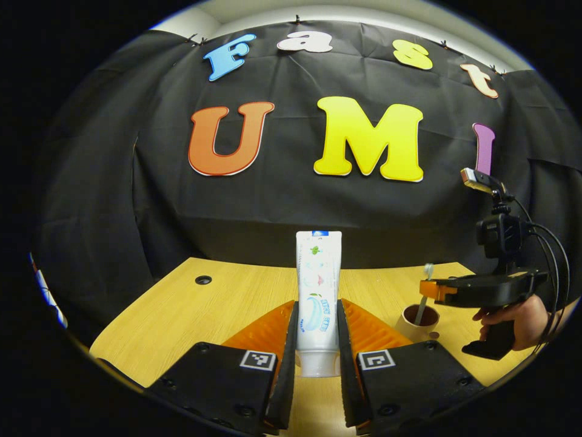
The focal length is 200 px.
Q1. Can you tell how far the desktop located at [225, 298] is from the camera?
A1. 41.0 centimetres

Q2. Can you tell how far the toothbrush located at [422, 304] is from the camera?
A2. 22.7 centimetres

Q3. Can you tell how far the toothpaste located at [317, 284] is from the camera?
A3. 13.3 centimetres

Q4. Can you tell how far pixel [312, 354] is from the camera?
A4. 9.3 centimetres

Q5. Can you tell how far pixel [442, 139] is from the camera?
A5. 44.7 centimetres

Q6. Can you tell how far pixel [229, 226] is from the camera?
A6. 57.4 centimetres

